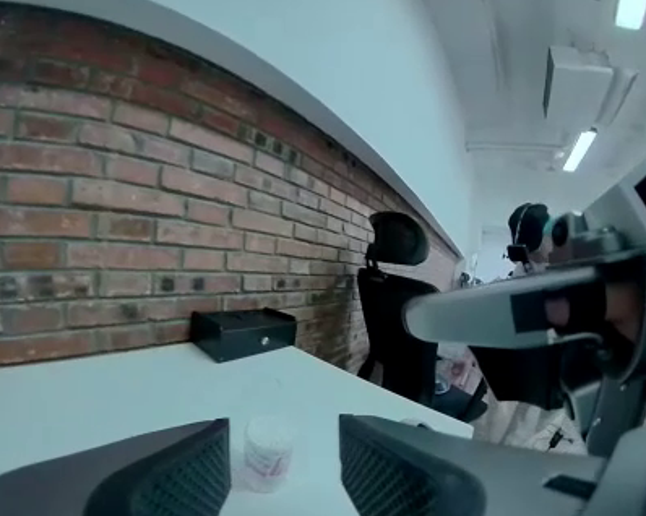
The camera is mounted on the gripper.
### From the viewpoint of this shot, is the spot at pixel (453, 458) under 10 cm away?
yes

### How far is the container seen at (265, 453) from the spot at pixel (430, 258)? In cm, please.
254.1 cm

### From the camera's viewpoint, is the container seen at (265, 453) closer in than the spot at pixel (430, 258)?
yes

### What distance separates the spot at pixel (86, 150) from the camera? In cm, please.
31.9 cm

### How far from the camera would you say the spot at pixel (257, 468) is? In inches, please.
7.3 in

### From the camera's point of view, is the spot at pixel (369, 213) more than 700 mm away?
yes

